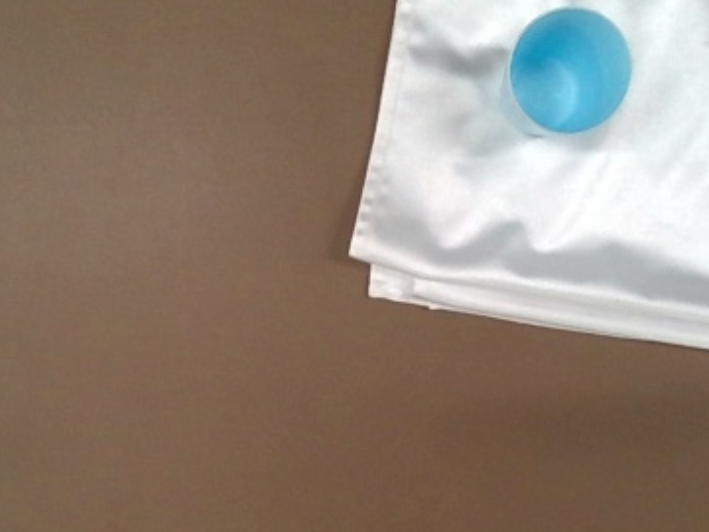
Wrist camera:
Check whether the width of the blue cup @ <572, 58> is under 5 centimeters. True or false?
False.
